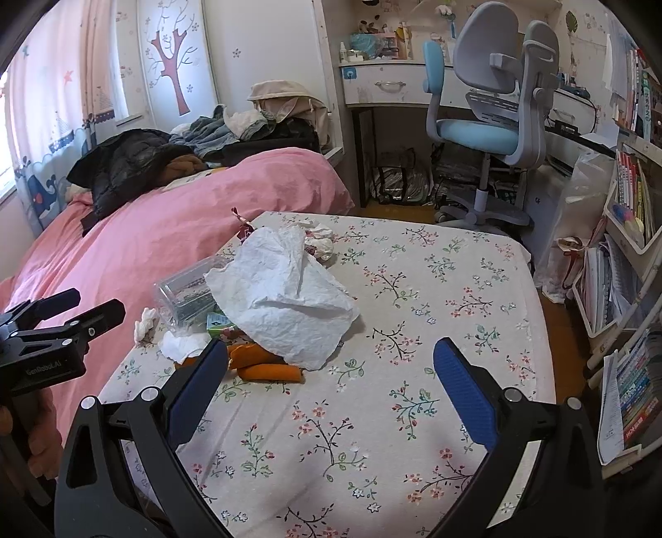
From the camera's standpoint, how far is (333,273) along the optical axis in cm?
34.6

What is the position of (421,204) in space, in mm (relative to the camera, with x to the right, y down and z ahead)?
(518, -364, 1349)

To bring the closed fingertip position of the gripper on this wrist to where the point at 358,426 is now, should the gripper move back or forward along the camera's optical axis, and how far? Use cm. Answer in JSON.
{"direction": "forward", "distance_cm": 5.8}

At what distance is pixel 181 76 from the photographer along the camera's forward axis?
3.169 ft

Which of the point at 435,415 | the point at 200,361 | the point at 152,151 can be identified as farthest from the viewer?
the point at 152,151

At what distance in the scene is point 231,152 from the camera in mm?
800

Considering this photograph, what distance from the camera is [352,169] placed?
1.197 m

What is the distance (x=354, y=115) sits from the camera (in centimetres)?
107.6

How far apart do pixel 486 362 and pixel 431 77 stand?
2.411 ft

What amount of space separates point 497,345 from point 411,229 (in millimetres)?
234

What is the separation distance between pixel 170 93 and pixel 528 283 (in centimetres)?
183.6

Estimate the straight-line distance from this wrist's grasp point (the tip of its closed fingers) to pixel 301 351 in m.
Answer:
0.118

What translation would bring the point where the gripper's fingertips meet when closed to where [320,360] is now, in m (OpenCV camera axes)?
(-0.010, 0.053, 0.111)

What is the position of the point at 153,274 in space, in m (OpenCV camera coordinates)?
(-0.289, 0.008, 0.345)

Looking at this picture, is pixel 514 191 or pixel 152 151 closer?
pixel 152 151

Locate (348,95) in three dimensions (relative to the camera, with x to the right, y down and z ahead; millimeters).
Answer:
(84, -762, 932)

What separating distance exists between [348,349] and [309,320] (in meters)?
0.051

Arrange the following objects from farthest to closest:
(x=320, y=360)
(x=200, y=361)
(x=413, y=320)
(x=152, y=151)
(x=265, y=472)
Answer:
(x=152, y=151)
(x=413, y=320)
(x=320, y=360)
(x=265, y=472)
(x=200, y=361)

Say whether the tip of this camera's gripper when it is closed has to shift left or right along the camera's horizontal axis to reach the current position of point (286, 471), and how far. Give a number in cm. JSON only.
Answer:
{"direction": "left", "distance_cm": 3.6}

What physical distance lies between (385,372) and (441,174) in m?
1.322

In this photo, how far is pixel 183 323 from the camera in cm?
23.5

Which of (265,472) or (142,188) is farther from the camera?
(142,188)

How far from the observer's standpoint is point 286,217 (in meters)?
0.482

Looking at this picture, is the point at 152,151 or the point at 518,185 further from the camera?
the point at 518,185

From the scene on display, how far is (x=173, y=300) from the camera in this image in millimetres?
233

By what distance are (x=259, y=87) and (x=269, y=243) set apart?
0.953 m

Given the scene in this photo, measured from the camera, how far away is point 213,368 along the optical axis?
0.093 meters
